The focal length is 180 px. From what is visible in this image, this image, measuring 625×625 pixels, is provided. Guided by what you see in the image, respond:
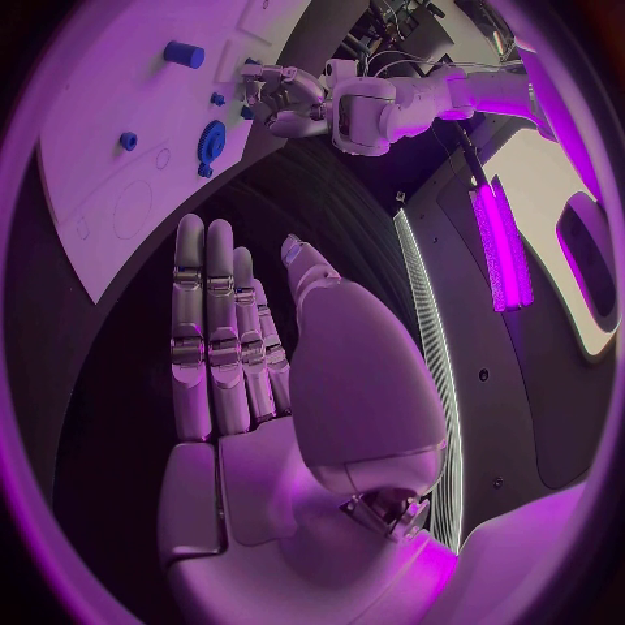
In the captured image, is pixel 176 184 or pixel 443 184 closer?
pixel 176 184

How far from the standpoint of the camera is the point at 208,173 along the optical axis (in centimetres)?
23.9

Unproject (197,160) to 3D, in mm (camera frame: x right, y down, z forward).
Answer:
(-181, -200, 212)

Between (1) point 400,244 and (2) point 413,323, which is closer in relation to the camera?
(2) point 413,323

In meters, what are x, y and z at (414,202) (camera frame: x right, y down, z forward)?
(1.787, -1.477, 2.383)

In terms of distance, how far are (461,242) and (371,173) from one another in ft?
5.542

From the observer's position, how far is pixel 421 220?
83.71 inches

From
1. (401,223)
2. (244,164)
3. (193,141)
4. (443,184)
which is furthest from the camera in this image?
(401,223)

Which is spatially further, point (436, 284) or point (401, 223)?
point (401, 223)

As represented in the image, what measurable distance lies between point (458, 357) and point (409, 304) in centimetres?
71.8

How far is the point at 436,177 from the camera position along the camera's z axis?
6.460ft

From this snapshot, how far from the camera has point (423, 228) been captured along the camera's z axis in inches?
79.63

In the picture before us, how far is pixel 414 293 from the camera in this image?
1816 mm

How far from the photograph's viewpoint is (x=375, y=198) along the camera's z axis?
2.614 m

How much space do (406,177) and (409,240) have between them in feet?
3.094

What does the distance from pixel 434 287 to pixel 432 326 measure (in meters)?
0.390

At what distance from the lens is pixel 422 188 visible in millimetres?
2268

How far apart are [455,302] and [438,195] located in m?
1.467

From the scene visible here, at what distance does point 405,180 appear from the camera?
2.315 meters

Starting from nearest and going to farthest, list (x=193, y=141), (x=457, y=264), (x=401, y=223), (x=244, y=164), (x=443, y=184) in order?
1. (x=193, y=141)
2. (x=244, y=164)
3. (x=457, y=264)
4. (x=443, y=184)
5. (x=401, y=223)

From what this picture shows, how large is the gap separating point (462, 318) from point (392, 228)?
1.738 m

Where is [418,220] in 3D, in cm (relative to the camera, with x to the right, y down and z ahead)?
(166.3, -110.7, 217.8)

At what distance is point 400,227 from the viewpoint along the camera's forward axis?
2.512 meters
